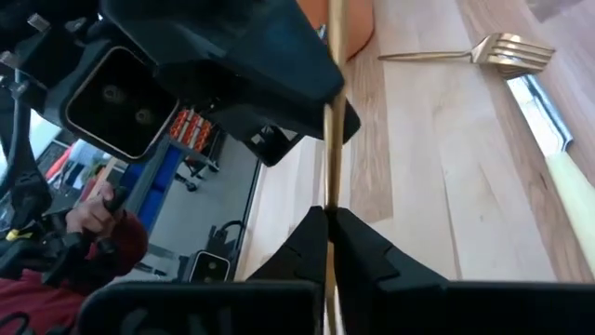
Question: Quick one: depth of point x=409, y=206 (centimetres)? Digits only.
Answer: 22.8

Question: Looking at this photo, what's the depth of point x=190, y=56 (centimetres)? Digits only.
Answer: 10.9

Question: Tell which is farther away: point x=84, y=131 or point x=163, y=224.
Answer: point x=163, y=224

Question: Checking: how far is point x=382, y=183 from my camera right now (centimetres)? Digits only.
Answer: 26.1

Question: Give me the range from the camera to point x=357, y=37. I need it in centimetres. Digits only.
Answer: 38.5

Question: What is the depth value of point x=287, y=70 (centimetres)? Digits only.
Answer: 8.9

